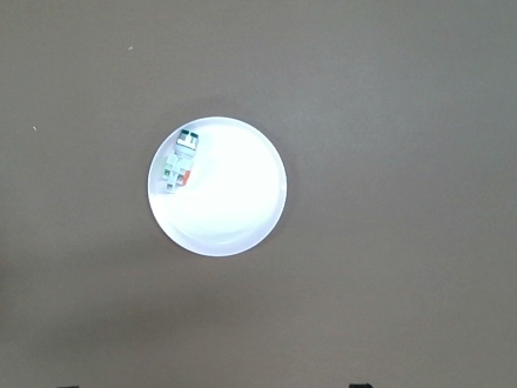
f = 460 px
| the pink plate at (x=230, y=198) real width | 18.3 centimeters |
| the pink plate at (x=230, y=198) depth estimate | 61.8 centimeters |
